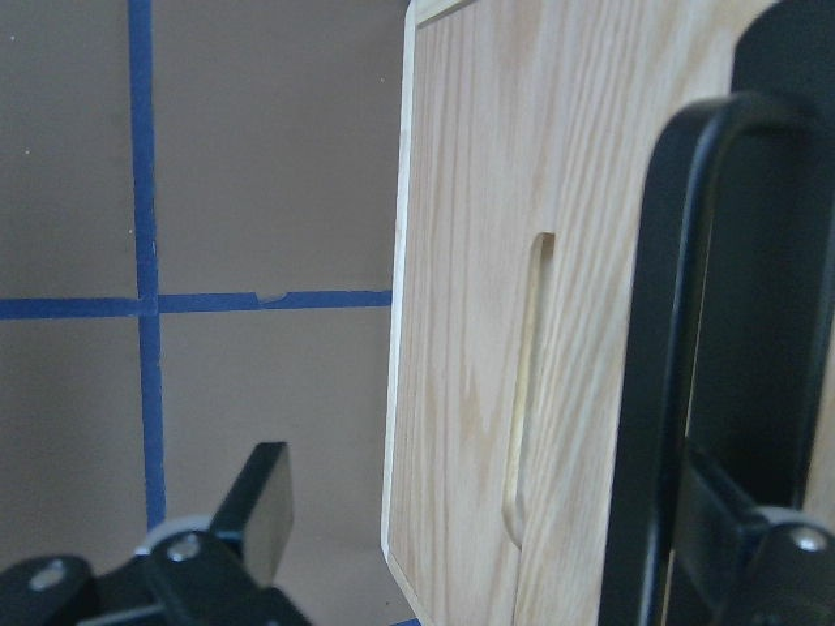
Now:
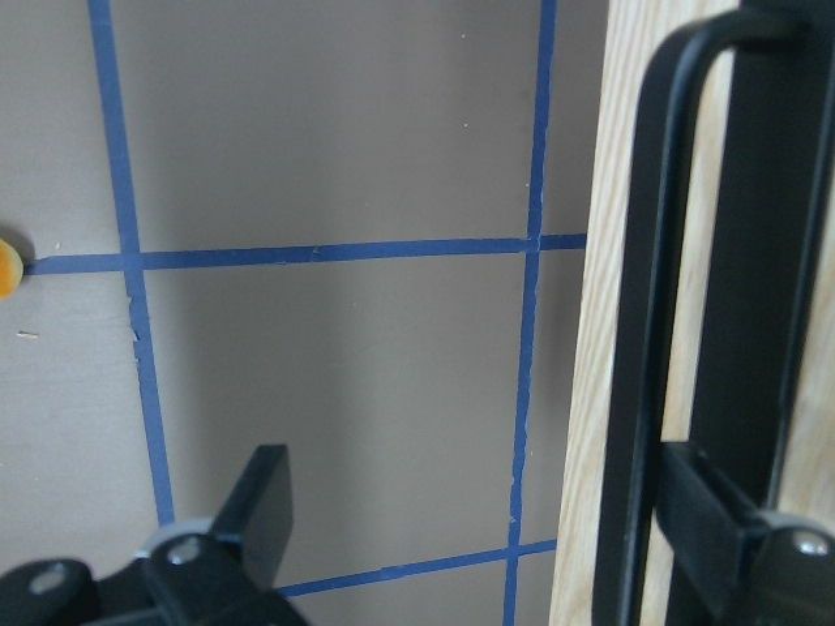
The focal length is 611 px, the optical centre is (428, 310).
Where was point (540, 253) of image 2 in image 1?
[160, 317]
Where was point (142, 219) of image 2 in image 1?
out of view
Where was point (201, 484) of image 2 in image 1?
out of view
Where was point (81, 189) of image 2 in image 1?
out of view
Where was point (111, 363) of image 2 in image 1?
out of view
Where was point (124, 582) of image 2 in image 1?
on the gripper
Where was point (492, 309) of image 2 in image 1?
[95, 387]
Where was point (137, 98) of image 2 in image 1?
out of view
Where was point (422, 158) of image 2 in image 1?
out of view
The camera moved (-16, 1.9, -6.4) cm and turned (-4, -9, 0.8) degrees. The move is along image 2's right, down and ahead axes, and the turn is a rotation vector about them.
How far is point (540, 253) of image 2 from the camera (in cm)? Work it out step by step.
In image 1: (160, 317)
Lens distortion: small
Corrected for the turn = (160, 317) rotated by (4, 9, -0.8) degrees = (267, 278)
Shift in x = 267 − 540 = -273 px
Pixels from centre = 267 − 428 = -161 px
Depth = (focal length × move right − pixels from centre × move ahead) / shift = (611 × (-16) − (-161) × (-6.4)) / (-273) = (-9776 − 1030.4) / (-273) = -10806.4 / (-273) = 39.6 cm
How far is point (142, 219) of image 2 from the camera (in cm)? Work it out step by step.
In image 1: out of view, so can't triangulate
Depth ≈ 33.1 cm
